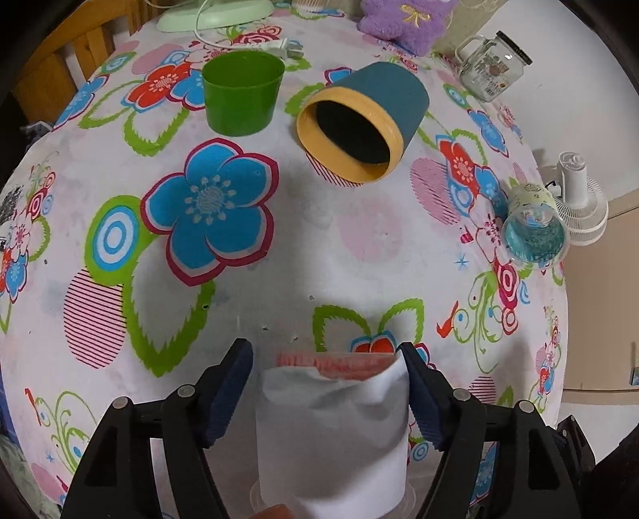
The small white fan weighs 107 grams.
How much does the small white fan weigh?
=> 107 grams
Camera-to-surface at <473, 333> range? Report lengths in meters.
=> 0.168
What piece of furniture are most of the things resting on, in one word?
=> Table
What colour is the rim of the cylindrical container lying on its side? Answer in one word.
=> Yellow
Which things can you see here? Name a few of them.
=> Green cup, toppled cylindrical container, plush toy, glass jar, small fan
